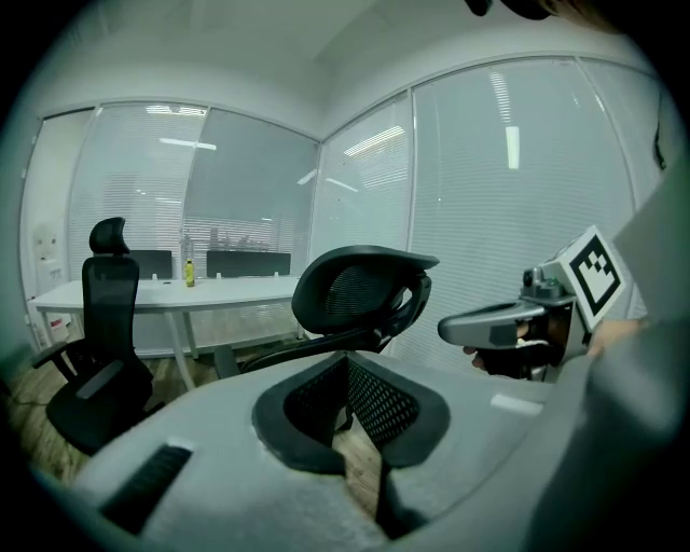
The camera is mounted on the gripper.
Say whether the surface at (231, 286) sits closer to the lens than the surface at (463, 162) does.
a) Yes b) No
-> b
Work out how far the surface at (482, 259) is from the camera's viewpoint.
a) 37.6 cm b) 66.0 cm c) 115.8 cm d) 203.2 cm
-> b
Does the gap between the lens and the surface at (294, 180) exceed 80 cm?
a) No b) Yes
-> b
